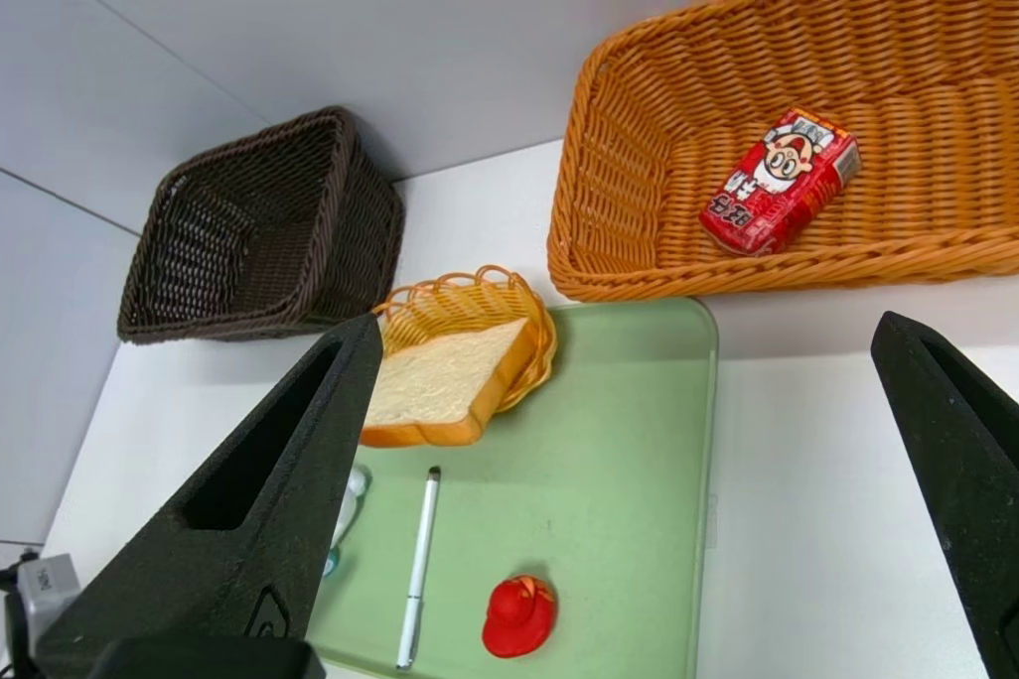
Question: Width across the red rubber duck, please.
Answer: 1.6 inches

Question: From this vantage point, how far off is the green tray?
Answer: 16.5 inches

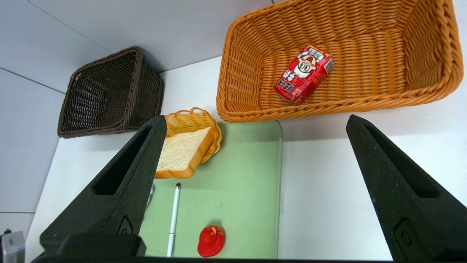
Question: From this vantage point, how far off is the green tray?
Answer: 16.1 inches

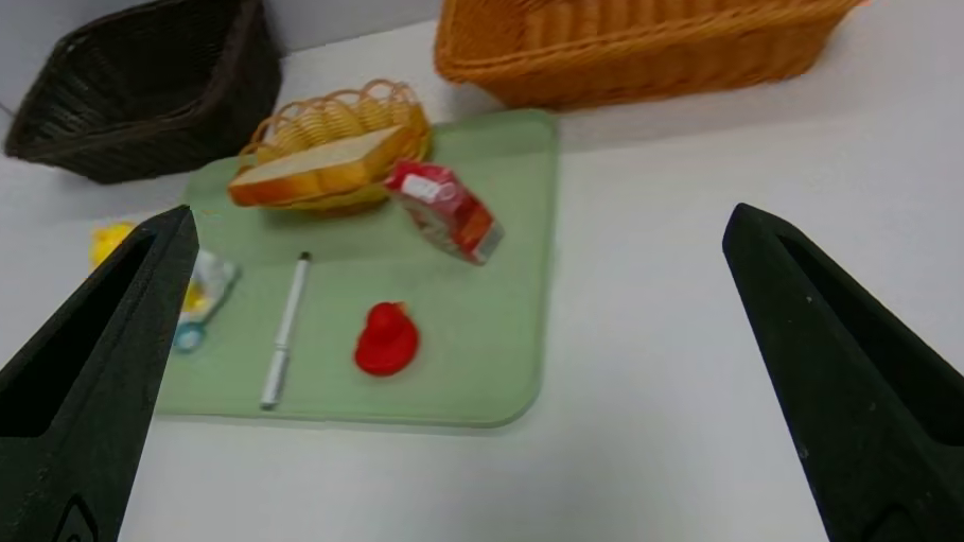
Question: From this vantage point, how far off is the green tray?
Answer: 17.8 inches

